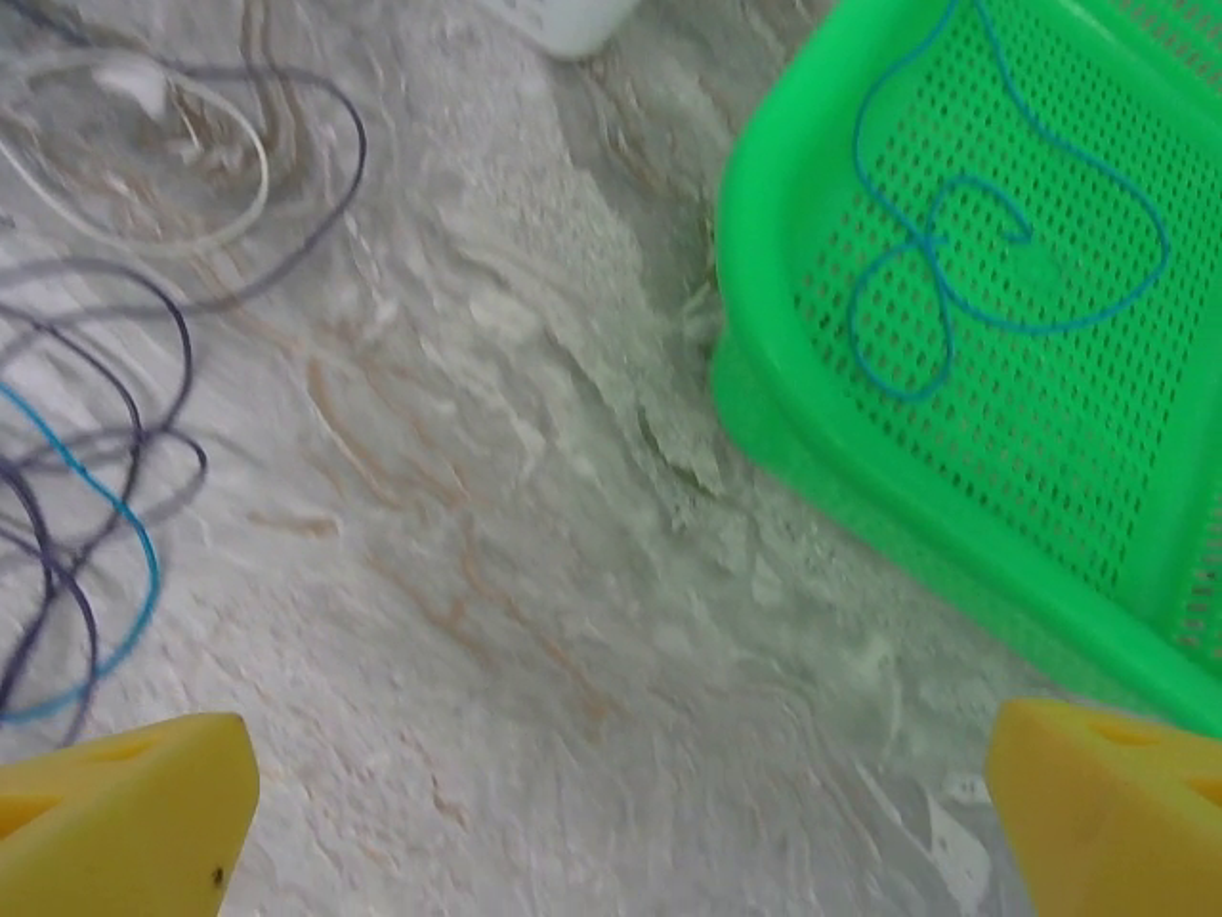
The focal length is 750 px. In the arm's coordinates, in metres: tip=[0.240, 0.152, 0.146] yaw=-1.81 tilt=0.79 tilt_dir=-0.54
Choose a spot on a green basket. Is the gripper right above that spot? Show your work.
Green basket: pixel (764, 287)
Where the gripper would land: (495, 716)
Offset right in the image ≈ 0.042 m
Offset up in the image ≈ 0.089 m
Image right, in the arm's axes = (cos(yaw), sin(yaw)) = (cos(-1.81), sin(-1.81)) = (-0.237, -0.972)
Image up, in the arm's axes = (-sin(yaw), cos(yaw)) = (0.972, -0.237)
Move = offset right · image right + offset up · image up = 0.042 · (-0.237, -0.972) + 0.089 · (0.972, -0.237) = (0.077, -0.062) m
Target = tip + move = (0.240, 0.152) + (0.077, -0.062) = (0.317, 0.090) m
Length of the move = √(0.077² + (-0.062)²) = 0.099 m
Lined up (within 0.02 m)? 0.099 ≥ 0.02, so no
